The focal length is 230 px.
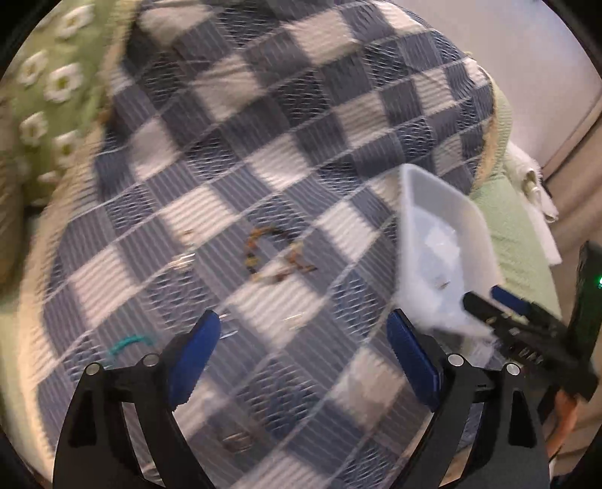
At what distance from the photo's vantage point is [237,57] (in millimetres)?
215

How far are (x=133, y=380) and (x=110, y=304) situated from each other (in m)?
0.196

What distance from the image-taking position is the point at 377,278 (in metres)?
0.300

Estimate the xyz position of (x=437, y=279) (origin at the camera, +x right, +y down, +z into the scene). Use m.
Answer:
(0.224, 0.048, 0.330)

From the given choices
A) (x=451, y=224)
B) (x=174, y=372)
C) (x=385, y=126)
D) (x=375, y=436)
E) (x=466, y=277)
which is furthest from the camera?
(x=451, y=224)

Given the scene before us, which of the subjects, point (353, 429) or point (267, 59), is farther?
point (267, 59)

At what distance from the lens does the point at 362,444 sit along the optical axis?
18.2 cm

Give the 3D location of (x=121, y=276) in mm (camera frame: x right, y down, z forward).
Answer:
(-199, 29, 202)

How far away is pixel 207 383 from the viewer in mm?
182

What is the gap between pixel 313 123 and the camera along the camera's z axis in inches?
12.01

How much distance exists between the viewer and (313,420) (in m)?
0.189

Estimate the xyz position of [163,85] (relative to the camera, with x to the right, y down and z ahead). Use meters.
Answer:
(-0.185, -0.222, 0.214)

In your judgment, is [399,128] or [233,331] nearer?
[233,331]

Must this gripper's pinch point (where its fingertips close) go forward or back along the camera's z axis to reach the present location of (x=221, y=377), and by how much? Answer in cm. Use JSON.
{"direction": "forward", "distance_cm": 5.9}

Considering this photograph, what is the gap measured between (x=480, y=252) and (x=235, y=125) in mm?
461

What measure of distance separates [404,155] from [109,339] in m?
0.489

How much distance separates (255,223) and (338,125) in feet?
0.637

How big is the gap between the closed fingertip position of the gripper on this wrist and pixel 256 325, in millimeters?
113

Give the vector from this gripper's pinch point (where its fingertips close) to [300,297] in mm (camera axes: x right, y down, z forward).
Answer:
(1, 18, 125)

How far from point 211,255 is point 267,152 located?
179 mm

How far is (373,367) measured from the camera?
0.234m

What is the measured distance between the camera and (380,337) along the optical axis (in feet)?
0.838

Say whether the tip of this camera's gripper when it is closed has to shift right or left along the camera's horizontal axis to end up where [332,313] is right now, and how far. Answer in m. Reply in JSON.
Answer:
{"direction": "right", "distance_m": 0.037}

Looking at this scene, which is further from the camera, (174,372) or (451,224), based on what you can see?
(451,224)

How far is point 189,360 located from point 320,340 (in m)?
0.182

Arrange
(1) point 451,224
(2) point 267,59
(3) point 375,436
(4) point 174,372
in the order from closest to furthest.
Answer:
(4) point 174,372 < (3) point 375,436 < (2) point 267,59 < (1) point 451,224

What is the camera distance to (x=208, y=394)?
0.578ft
